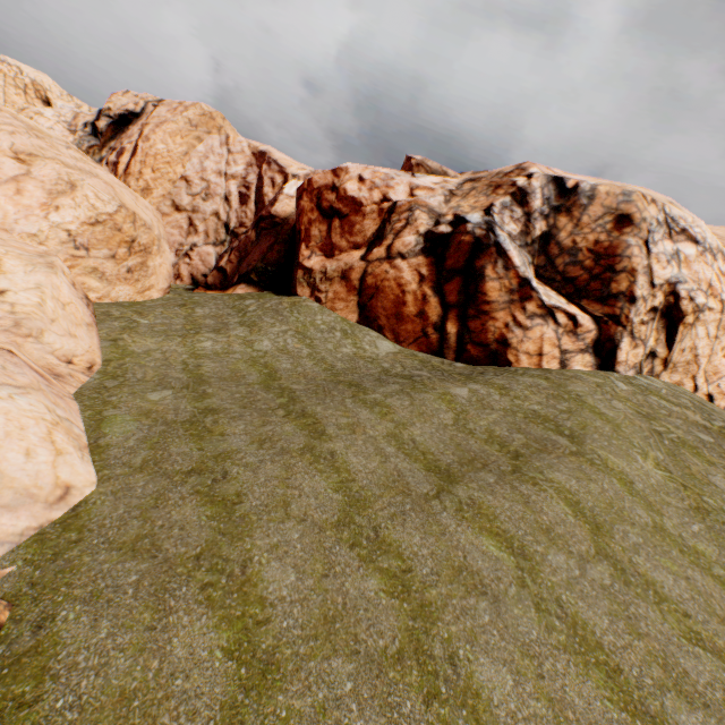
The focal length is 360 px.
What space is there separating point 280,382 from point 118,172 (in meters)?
59.1

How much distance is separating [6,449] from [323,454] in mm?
7457

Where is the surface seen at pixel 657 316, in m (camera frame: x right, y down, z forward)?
(17.74, -2.76, 21.80)

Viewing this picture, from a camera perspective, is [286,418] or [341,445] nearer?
[341,445]

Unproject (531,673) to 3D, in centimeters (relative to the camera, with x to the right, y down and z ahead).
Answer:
(304, 559, 651)

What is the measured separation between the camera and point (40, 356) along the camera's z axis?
1255 centimetres

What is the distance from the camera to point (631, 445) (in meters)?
14.6

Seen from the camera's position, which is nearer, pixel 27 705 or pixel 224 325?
pixel 27 705

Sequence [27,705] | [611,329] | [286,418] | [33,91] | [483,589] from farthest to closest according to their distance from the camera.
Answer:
[33,91]
[611,329]
[286,418]
[483,589]
[27,705]

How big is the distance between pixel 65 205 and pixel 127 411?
16531mm

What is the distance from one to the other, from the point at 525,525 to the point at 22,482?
11996 mm

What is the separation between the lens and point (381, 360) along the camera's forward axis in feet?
70.4

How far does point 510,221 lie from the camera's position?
23.0 meters

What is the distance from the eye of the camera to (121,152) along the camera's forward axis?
56688mm

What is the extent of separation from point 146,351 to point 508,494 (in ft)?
55.0

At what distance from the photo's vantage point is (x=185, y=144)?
5553 centimetres

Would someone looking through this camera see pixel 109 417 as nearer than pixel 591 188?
Yes

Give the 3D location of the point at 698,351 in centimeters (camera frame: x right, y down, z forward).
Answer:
(2151, -69, 2322)

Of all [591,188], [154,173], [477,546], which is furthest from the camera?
[154,173]

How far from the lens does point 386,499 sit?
9.95 m

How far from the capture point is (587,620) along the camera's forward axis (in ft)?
25.4

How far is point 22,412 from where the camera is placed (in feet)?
29.3

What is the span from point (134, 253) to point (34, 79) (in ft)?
241
